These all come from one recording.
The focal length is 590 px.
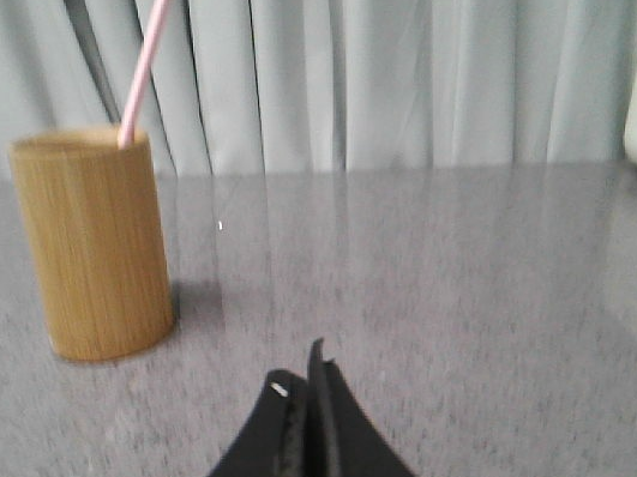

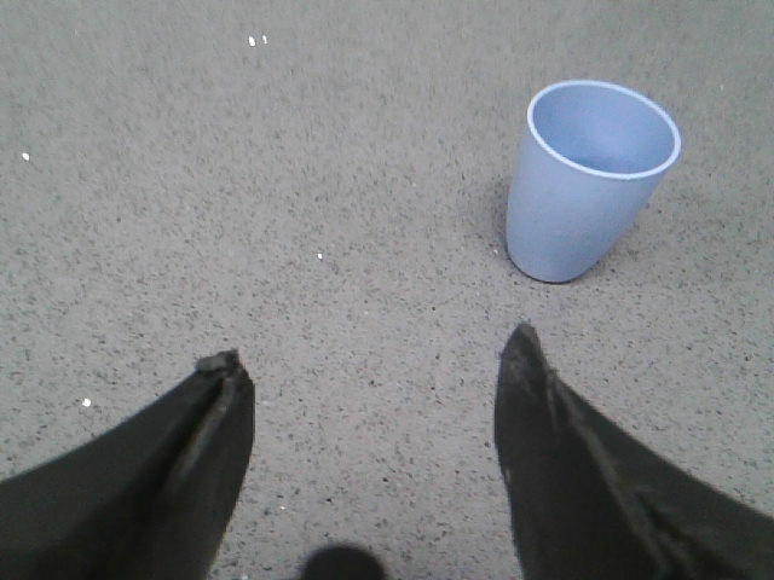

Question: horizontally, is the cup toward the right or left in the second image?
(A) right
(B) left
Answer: (A) right

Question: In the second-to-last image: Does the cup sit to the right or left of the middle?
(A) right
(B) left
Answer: (B) left

